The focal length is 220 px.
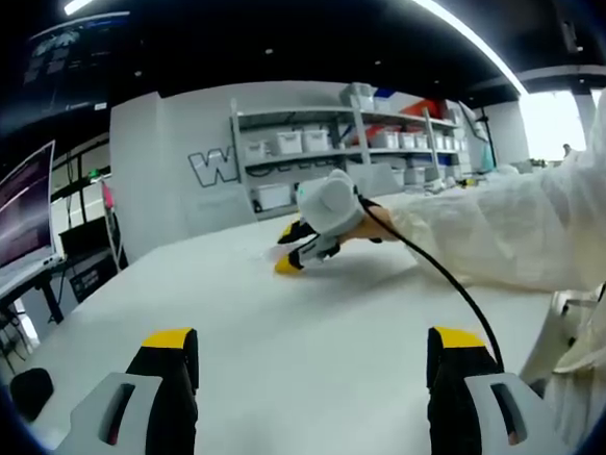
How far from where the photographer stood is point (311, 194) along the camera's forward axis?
0.26m

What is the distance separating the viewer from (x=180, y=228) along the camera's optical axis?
7.929 feet

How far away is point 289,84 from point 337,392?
11.503 feet

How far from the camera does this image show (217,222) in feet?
4.79

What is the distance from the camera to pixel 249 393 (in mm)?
127

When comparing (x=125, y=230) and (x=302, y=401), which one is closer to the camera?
(x=302, y=401)

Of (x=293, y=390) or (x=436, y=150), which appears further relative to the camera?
(x=436, y=150)

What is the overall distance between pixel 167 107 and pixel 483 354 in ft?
10.83

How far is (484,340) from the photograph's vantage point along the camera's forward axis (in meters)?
0.12

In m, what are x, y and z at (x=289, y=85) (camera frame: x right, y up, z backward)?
(-0.214, 2.111, -2.805)

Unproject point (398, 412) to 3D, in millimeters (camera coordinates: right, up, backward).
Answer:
(57, -112, -89)

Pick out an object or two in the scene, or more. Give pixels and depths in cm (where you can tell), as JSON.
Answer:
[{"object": "monitor", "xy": [22, 209]}, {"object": "white sleeve", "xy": [516, 235]}, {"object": "black cable", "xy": [456, 284]}, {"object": "table", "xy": [235, 298], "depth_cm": 30.1}]

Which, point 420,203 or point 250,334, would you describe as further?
point 420,203

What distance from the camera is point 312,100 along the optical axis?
294.0cm

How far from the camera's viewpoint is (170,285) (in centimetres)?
38.9

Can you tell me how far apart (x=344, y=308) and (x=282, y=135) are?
7.439ft

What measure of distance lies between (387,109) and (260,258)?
3161 mm

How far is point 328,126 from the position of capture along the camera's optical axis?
2958 millimetres
